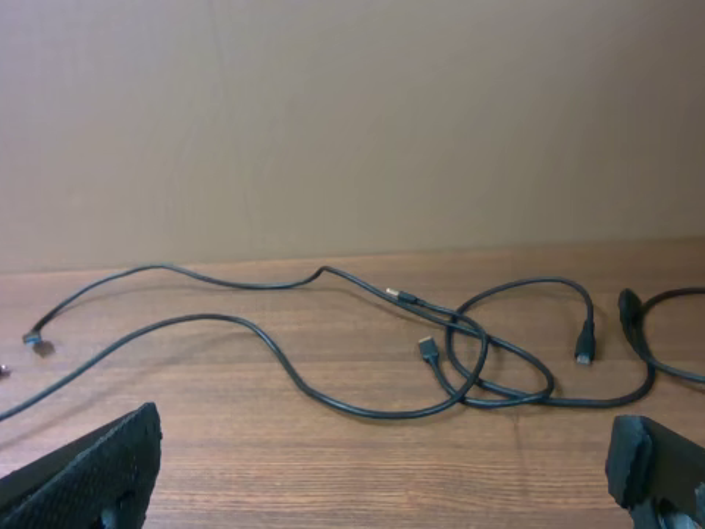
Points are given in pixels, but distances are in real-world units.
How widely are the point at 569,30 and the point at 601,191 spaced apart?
192mm

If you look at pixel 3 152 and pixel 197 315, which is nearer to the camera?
pixel 197 315

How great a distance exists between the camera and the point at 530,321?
1.485 ft

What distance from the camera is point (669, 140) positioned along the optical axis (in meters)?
0.526

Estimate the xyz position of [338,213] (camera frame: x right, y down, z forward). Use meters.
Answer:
(-0.016, -0.065, 0.620)

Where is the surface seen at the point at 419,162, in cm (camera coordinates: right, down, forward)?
(8.2, -12.4, 57.6)

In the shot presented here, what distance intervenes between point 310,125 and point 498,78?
0.224 meters

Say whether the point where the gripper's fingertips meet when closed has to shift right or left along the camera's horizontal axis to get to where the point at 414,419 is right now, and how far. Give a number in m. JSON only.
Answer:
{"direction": "right", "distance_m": 0.040}

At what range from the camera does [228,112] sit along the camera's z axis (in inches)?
22.84

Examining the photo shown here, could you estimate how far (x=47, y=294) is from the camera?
63.6cm

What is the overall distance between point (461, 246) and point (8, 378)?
50.7 centimetres

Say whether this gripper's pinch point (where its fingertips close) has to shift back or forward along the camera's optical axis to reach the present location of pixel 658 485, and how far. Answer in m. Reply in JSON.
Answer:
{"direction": "back", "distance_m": 0.018}

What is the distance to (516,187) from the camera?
575mm

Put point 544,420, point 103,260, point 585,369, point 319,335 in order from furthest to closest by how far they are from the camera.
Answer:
point 103,260 → point 319,335 → point 585,369 → point 544,420

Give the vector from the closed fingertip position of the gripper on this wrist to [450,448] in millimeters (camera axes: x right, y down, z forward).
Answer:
(60, 93, 229)

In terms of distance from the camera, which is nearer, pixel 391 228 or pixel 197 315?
pixel 197 315

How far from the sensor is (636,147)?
0.534 meters

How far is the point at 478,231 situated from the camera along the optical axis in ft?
1.990

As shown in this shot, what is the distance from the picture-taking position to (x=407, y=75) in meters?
0.534

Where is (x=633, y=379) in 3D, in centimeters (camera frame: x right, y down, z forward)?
(22.4, 9.2, 36.1)

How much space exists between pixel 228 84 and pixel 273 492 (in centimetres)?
44.7

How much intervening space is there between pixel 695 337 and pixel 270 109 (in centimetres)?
50.3

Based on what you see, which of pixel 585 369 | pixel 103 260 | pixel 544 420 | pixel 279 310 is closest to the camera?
pixel 544 420

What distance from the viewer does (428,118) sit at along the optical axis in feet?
1.810

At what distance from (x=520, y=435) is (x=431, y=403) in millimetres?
71

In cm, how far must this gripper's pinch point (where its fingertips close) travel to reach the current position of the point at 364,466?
24.8

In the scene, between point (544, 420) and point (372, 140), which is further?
point (372, 140)
